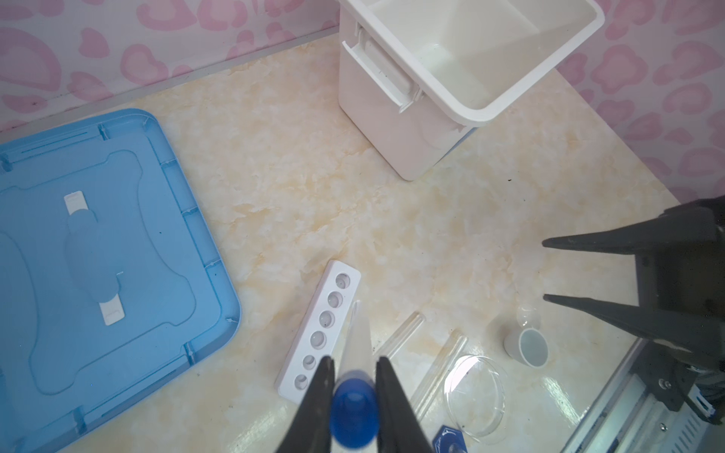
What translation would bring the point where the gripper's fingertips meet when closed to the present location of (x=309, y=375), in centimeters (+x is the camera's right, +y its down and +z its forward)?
(-4.3, 9.3, 16.7)

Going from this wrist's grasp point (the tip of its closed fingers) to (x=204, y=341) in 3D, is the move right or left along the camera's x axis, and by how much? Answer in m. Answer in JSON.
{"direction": "left", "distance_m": 0.172}

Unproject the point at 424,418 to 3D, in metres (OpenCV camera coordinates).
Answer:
(0.088, 0.222, 0.312)

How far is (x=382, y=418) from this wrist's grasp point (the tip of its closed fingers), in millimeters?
27

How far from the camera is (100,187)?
325 millimetres

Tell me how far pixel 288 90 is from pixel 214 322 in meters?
0.349

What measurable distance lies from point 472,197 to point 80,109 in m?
0.614

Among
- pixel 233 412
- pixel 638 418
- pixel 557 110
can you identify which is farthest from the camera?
pixel 557 110

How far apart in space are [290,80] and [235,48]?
0.113 meters

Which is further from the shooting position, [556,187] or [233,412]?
[556,187]

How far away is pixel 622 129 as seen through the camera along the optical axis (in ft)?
1.914

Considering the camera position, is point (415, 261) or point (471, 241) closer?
point (415, 261)

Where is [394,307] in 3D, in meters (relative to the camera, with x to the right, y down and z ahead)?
(0.057, 0.105, 0.348)

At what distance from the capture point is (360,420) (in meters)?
0.075

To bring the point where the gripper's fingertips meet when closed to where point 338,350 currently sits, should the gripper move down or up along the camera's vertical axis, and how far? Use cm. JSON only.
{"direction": "down", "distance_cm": 9.5}

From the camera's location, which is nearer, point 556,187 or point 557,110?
point 556,187

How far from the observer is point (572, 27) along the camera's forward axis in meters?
0.369

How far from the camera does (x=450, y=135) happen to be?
282 millimetres

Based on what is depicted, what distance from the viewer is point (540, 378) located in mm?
352

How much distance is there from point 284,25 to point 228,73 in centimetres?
13.9

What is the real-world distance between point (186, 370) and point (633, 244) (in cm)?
40.0

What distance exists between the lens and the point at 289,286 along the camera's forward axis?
0.332 m

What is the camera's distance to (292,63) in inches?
17.69

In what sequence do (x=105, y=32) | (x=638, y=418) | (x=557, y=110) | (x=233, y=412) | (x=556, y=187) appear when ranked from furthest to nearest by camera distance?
1. (x=557, y=110)
2. (x=556, y=187)
3. (x=638, y=418)
4. (x=105, y=32)
5. (x=233, y=412)

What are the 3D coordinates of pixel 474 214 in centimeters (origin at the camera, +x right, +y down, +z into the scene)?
(20.0, -1.7, 41.7)

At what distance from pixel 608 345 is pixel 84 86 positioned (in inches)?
33.56

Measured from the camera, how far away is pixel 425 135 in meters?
0.305
